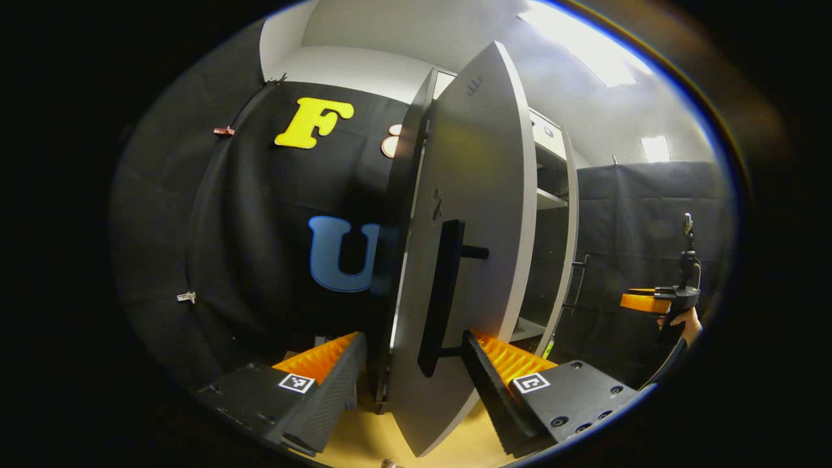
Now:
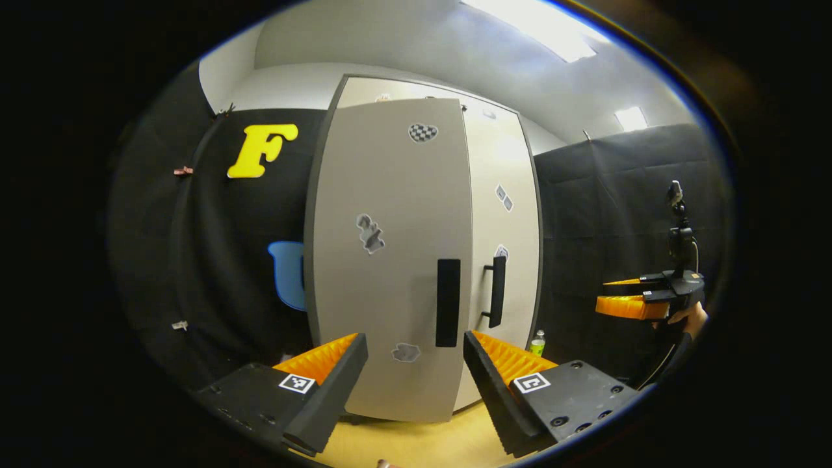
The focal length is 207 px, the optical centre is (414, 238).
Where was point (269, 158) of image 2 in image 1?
[322, 132]
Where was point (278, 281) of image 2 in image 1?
[313, 258]
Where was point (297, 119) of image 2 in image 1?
[352, 99]
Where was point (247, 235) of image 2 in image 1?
[287, 206]
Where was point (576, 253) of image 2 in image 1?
[587, 266]
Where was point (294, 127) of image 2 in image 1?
[350, 107]
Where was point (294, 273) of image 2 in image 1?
[333, 252]
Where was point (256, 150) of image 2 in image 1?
[309, 122]
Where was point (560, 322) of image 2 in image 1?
[563, 330]
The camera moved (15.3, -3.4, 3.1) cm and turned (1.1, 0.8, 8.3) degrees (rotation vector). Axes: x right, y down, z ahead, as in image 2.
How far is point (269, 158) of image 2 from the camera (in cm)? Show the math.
Same point in image 1: (322, 132)
Lens distortion: too large to triangulate
Depth ≈ 63.9 cm
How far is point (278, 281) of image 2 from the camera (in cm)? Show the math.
Same point in image 1: (313, 258)
Lens distortion: too large to triangulate
Depth ≈ 62.6 cm
